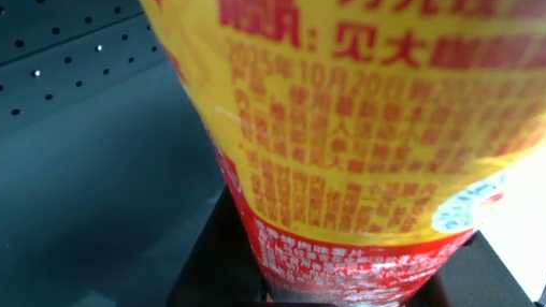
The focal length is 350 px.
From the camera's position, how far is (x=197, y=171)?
0.287 meters

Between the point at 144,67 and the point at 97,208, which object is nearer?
the point at 97,208

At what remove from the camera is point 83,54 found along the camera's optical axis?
29.9 centimetres

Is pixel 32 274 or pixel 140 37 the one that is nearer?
pixel 32 274

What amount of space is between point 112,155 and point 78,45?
91 millimetres

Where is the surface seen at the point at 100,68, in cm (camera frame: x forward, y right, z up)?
(31.7, -14.8, 7.4)

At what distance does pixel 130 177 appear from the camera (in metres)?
0.277

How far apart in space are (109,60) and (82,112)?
0.050 meters

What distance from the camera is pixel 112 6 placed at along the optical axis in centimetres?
29.3

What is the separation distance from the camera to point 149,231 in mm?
253

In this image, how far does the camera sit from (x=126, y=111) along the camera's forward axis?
0.318m

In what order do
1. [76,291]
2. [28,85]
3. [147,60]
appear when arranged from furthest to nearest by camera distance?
[147,60]
[28,85]
[76,291]

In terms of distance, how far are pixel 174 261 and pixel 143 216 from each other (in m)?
0.042

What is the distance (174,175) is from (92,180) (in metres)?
0.058

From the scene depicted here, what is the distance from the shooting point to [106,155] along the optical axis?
0.939 feet

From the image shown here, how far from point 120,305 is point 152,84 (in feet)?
0.661

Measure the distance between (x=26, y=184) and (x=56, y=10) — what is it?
0.127m

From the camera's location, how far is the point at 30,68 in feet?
0.902

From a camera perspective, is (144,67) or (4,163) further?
(144,67)

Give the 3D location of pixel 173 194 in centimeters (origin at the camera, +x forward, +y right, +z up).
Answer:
(27.2, -7.4, -3.1)

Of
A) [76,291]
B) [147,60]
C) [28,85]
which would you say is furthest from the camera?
[147,60]

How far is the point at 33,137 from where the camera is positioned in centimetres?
28.7

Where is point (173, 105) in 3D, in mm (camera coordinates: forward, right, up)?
(329, -90, 43)
